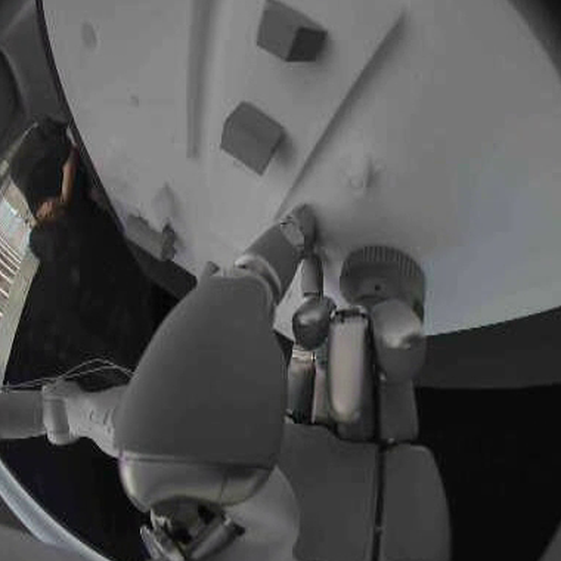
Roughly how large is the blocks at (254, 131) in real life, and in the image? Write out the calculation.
Real size: about 2.1 cm
Endpoints: (235, 159), (266, 115)
Apparent size = sqrt((266 - 235)^2 + (159 - 115)^2) = 54 px
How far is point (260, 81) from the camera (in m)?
0.062
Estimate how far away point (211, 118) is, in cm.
9.0
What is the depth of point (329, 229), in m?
0.119
